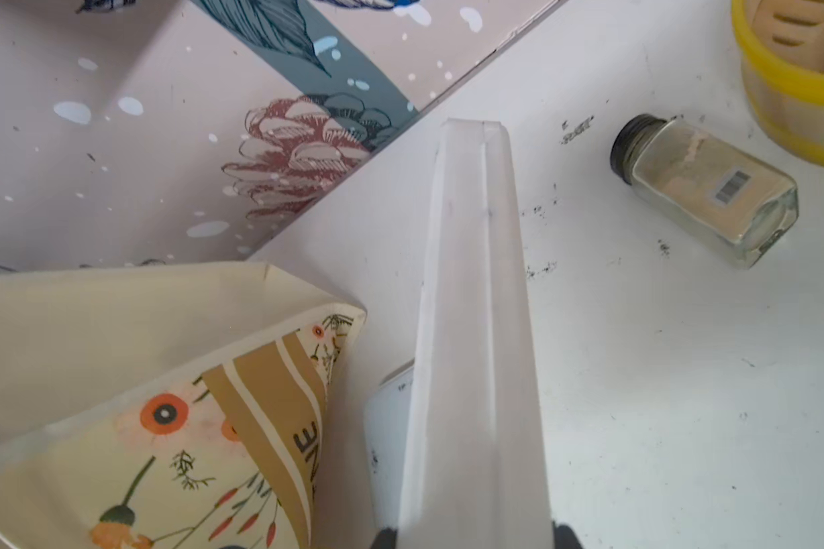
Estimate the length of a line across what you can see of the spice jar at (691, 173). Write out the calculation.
Actual size ≈ 11.2 cm
Edges: (622, 128), (784, 234)
Size in pixels = √((784 - 622)² + (234 - 128)²) = 194 px
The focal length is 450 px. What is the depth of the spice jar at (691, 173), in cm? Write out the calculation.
Distance from the camera = focal length · actual size / size in pixels = 450 · 11.2 / 194 = 26.0 cm
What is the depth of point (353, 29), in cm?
47.9
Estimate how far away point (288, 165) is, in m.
0.607
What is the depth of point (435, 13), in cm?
47.7
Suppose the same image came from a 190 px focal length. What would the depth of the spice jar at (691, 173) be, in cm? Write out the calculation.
Distance from the camera = focal length · actual size / size in pixels = 190 · 11.2 / 194 = 11.0 cm
